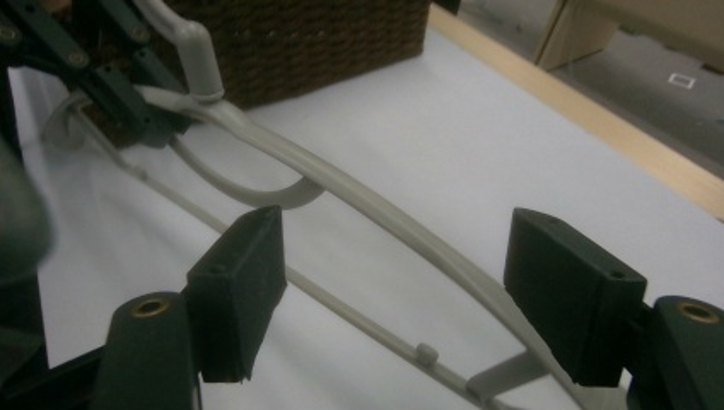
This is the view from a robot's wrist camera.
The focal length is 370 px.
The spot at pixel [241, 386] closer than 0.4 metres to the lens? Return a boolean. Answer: true
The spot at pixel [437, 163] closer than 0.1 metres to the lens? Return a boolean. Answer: false
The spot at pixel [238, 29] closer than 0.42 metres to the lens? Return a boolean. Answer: true
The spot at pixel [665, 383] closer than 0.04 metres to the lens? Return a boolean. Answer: false
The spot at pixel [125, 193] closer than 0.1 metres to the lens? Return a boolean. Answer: false
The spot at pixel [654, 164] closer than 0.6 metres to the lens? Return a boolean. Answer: true
